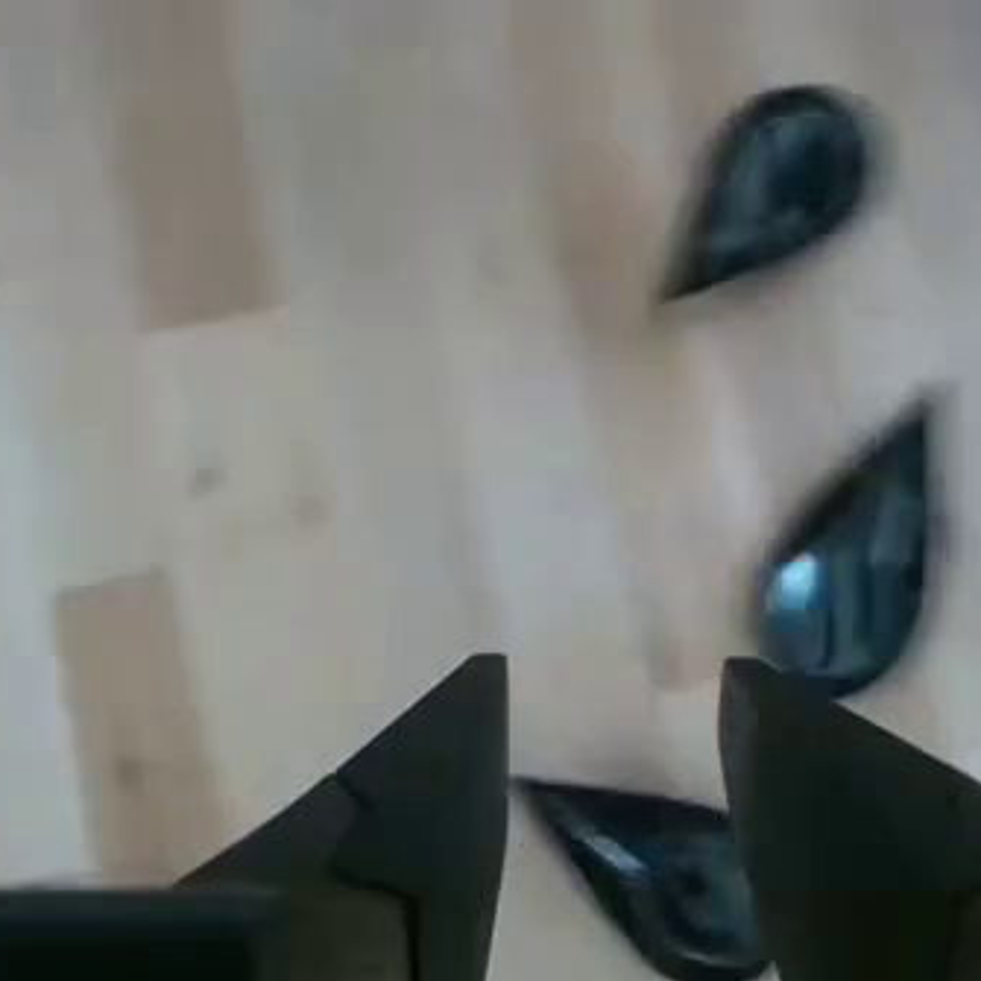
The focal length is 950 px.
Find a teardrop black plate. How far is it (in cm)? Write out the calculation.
Pixel: (780, 188)
Edge pixels: (704, 176), (835, 228)
Span in the image = √((835 − 704)² + (228 − 176)²) = 141 px
Actual span ≈ 4.3 cm
Depth = focal length × actual span ÷ span in the image = 950 × 4.3 ÷ 141 = 29.0 cm
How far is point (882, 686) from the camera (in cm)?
28.6
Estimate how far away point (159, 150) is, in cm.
30.9
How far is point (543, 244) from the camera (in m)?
0.303
